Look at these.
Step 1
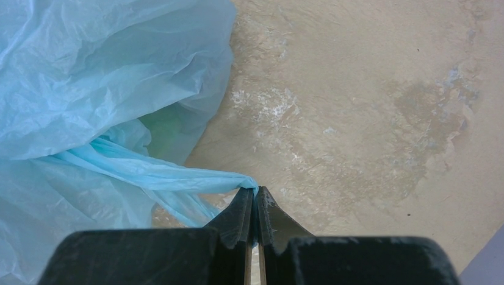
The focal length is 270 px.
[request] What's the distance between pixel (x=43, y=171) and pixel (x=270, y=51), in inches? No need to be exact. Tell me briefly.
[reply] approx 8in
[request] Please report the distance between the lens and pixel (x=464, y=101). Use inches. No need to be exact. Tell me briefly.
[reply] 11in, roughly.
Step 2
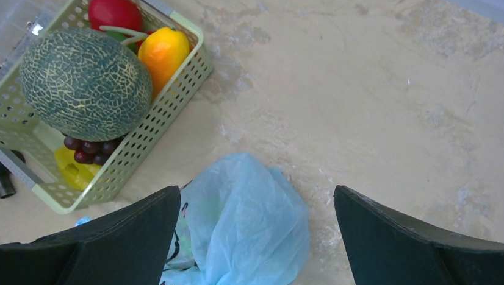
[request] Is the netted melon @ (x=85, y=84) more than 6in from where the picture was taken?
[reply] yes
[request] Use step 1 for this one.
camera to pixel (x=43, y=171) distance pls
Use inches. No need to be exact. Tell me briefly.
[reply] Close to 7in.
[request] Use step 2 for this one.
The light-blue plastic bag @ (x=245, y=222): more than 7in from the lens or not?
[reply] yes
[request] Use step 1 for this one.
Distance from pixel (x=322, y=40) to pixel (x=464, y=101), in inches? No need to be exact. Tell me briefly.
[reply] Roughly 6in in a straight line.
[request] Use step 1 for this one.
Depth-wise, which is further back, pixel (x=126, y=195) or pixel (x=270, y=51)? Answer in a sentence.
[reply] I think pixel (x=270, y=51).
